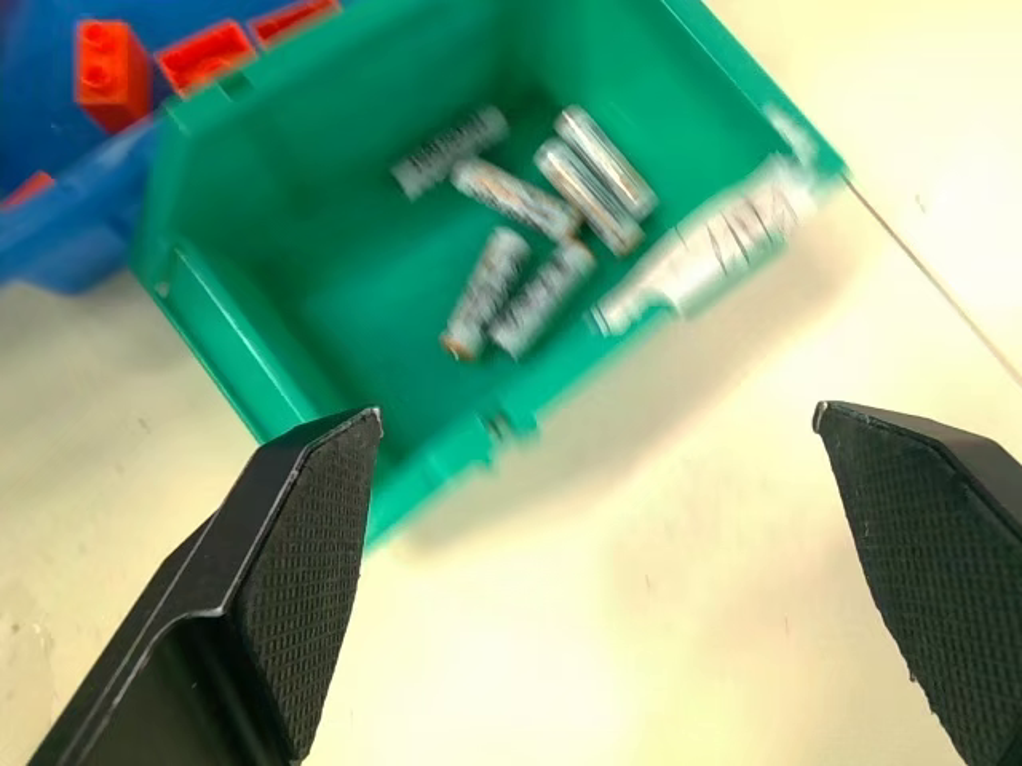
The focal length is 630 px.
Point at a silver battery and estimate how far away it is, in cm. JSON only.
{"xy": [580, 131], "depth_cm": 25.4}
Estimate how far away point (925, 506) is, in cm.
7.6
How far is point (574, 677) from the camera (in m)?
0.22
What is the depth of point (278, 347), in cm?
20.7
